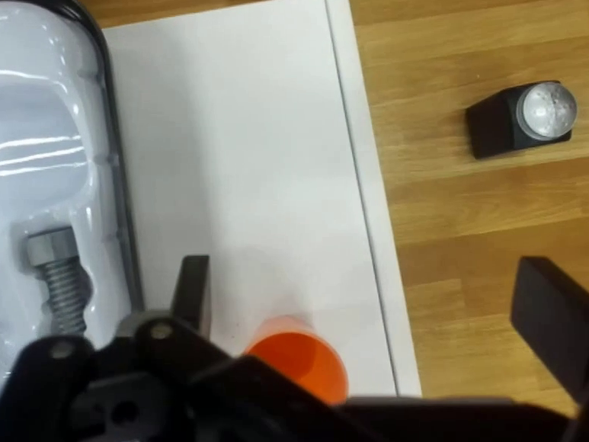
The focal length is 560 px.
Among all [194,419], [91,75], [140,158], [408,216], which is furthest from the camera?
[408,216]

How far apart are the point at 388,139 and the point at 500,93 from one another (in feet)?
0.236

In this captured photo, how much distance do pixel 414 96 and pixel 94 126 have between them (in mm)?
224

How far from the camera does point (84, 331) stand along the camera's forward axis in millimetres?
200

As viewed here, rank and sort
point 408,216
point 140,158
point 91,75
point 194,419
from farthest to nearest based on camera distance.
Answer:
point 408,216 > point 140,158 > point 91,75 > point 194,419

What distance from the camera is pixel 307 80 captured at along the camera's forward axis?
256 millimetres

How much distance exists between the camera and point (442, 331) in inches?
14.44

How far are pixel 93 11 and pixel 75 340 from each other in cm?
29.5

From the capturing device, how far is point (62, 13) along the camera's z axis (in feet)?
0.660

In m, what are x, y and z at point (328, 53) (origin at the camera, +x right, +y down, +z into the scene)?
(0.015, -0.077, 0.256)

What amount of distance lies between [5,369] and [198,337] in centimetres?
16.1

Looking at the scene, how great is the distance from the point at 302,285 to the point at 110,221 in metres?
0.095

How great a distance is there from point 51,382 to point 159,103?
0.175 m

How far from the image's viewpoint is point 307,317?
0.260 m

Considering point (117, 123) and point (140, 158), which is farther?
point (140, 158)

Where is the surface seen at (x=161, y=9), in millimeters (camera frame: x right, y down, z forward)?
(-84, -135, 348)

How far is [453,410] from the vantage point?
0.097 m

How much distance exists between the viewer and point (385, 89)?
360 mm

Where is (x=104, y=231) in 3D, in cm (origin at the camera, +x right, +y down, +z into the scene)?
(-7.0, 0.4, 20.2)

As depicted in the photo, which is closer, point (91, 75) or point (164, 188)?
point (91, 75)

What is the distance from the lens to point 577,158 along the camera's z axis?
0.371 meters

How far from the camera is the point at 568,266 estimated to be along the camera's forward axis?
373 millimetres

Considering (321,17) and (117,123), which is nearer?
(117,123)
